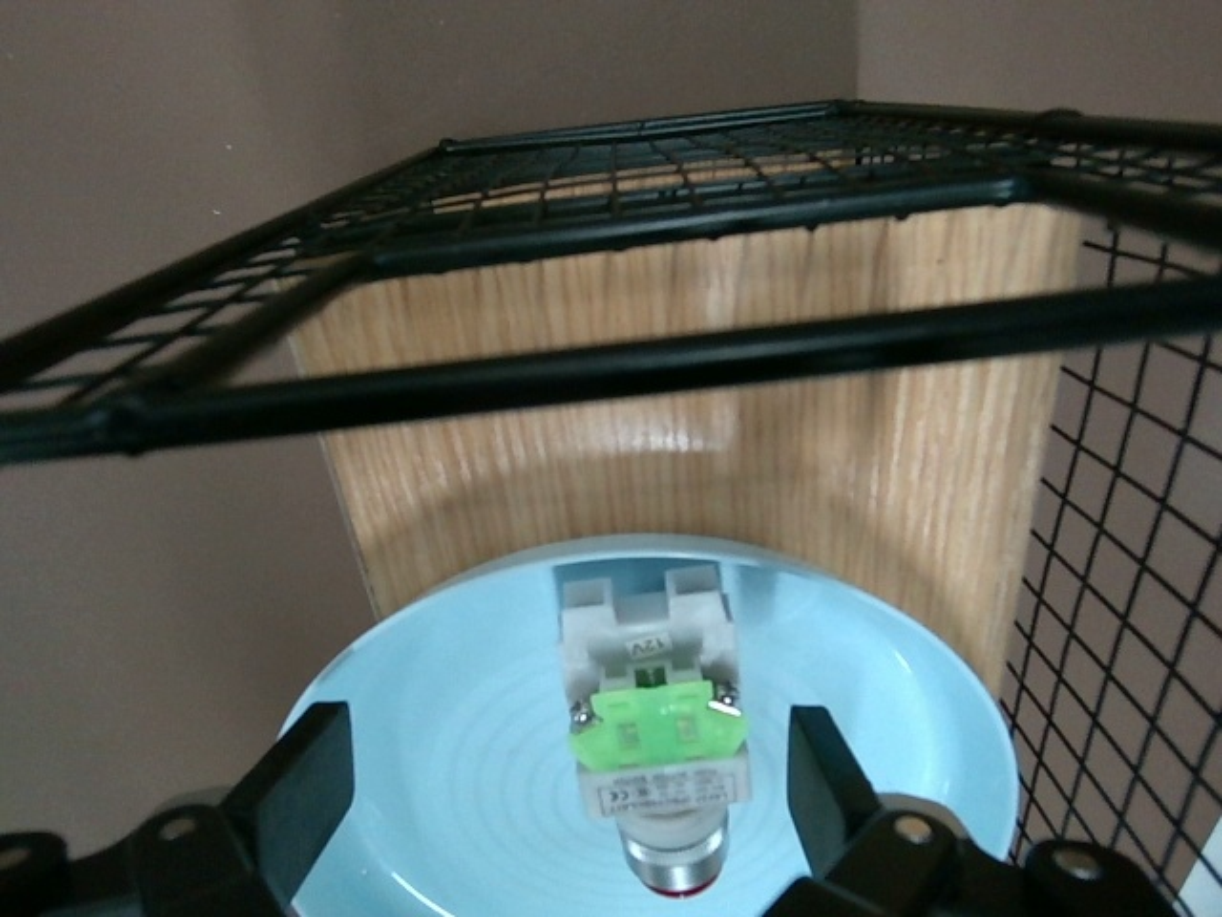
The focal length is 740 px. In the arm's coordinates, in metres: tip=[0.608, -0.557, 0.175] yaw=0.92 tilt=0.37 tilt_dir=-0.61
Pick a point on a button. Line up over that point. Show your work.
Button: at (650, 734)
Going straight down, the gripper lands at: (570, 746)
Offset right in the image ≈ 0.018 m
Offset up in the image ≈ 0.010 m
Image right, in the arm's axes = (cos(yaw), sin(yaw)) = (cos(0.92), sin(0.92)) = (0.606, 0.796)
Image up, in the arm's axes = (-sin(yaw), cos(yaw)) = (-0.796, 0.606)
Move = offset right × image right + offset up × image up = 0.018 × (0.606, 0.796) + 0.010 × (-0.796, 0.606) = (0.003, 0.020) m
Target = tip + move = (0.608, -0.557) + (0.003, 0.020) = (0.611, -0.537) m
Distance to move = √(0.003² + 0.020²) = 0.02022 m
Lined up before the move (within 0.02 m)? 0.02022 ≥ 0.02, so no
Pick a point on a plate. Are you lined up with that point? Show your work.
Plate: at (438, 767)
Going straight down, the gripper lands at: (570, 746)
Offset right in the image ≈ -0.037 m
Offset up in the image ≈ -0.029 m
Image right, in the arm's axes = (cos(yaw), sin(yaw)) = (cos(0.92), sin(0.92)) = (0.606, 0.796)
Image up, in the arm's axes = (-sin(yaw), cos(yaw)) = (-0.796, 0.606)
Move = offset right × image right + offset up × image up = -0.037 × (0.606, 0.796) + (-0.029) × (-0.796, 0.606) = (0.001, -0.047) m
Target = tip + move = (0.608, -0.557) + (0.001, -0.047) = (0.609, -0.604) m
Distance to move = √(0.001² + (-0.047)²) = 0.047 m
Lined up (within 0.02 m)? 0.047 ≥ 0.02, so no
